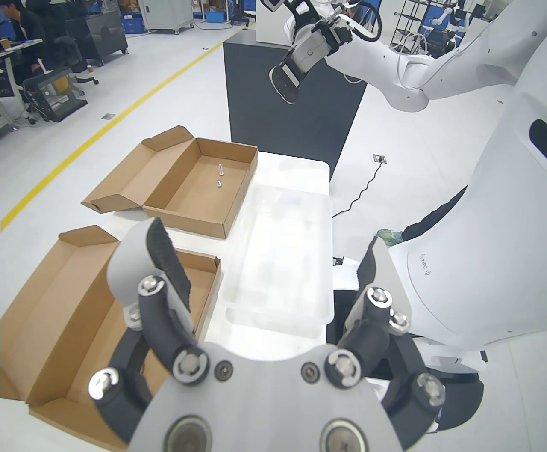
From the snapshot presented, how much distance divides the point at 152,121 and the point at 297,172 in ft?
7.26

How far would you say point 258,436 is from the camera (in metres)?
0.05

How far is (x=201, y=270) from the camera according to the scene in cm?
46.8

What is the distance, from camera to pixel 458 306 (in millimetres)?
284

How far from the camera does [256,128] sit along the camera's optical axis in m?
1.28

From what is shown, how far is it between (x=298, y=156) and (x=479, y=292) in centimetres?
127.0

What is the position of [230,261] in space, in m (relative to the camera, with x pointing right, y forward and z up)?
(-0.085, 0.490, -0.078)

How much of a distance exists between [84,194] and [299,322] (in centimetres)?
189.5

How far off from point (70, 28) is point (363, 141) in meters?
4.29

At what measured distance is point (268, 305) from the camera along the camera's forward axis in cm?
43.3

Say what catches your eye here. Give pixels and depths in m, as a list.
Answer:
- black cabinet (291, 129): 1.231 m

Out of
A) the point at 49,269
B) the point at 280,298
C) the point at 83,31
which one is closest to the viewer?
the point at 280,298

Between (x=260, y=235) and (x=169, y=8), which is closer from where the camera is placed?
(x=260, y=235)

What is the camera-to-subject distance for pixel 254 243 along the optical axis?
1.709 feet

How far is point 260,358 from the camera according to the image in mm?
375

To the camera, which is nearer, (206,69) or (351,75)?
(351,75)

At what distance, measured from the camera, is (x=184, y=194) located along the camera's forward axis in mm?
606

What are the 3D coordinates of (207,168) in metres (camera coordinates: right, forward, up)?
(-0.197, 0.677, 0.200)
